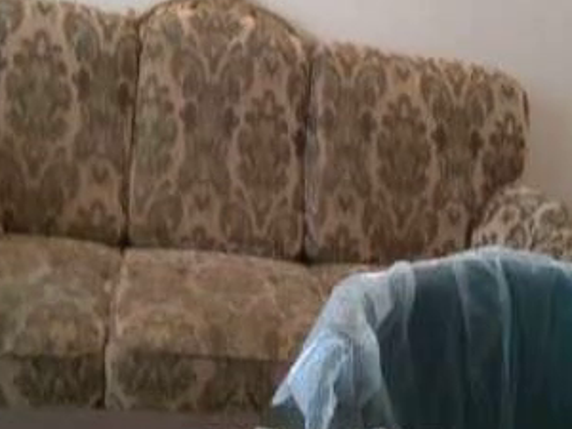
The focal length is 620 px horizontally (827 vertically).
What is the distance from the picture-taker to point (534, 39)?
2432 mm

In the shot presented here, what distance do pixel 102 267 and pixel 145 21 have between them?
2.052ft

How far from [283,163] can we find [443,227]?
55.2 centimetres

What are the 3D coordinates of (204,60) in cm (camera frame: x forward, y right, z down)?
(191.3, -25.2, -35.8)

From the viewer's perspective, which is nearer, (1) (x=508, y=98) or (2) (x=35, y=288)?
(2) (x=35, y=288)

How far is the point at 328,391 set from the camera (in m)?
0.212

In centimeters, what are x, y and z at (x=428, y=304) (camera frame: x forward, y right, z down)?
(25.6, 5.8, 2.8)

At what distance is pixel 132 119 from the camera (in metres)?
1.871

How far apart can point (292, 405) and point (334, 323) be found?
31 mm

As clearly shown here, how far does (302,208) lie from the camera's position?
6.452ft

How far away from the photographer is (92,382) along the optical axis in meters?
1.288

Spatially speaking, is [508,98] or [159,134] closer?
[159,134]

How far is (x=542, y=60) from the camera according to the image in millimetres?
2449

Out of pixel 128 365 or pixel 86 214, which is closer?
pixel 128 365

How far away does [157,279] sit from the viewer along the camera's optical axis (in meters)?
1.582

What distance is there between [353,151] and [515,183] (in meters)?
0.588

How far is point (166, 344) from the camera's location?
51.75 inches

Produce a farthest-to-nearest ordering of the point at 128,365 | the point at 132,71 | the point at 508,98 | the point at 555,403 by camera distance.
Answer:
the point at 508,98 → the point at 132,71 → the point at 128,365 → the point at 555,403

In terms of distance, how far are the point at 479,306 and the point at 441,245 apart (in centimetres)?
181.9

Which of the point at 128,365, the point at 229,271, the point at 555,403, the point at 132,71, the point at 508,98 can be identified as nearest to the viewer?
the point at 555,403

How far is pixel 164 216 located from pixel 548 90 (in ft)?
5.164

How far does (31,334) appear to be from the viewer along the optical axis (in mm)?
1274

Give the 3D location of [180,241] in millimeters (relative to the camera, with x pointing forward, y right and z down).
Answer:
(1870, -321, 59)
